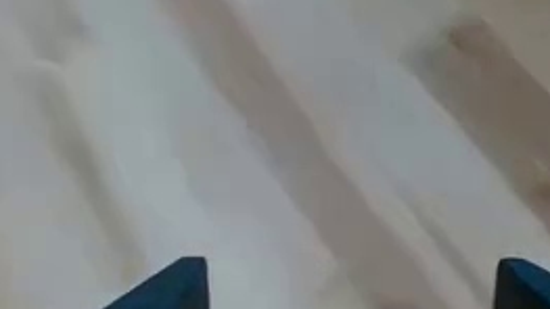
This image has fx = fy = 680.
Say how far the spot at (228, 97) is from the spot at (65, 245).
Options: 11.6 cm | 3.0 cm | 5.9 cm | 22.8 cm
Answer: 11.6 cm
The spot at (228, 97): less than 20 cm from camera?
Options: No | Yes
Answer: No
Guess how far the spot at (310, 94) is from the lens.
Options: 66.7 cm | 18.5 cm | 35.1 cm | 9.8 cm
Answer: 35.1 cm
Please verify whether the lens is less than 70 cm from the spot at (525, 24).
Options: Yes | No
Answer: Yes
